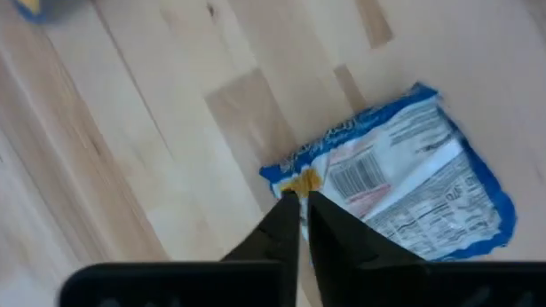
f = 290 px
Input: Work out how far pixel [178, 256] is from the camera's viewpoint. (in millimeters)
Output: about 234 millimeters
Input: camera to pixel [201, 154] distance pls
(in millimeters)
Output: about 220 millimeters
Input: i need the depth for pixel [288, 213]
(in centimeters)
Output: about 8.3 centimeters
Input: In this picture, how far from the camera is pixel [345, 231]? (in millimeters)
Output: about 72 millimeters
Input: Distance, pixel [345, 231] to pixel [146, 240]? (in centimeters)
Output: about 21.6 centimeters
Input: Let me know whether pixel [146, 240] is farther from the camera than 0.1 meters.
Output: yes
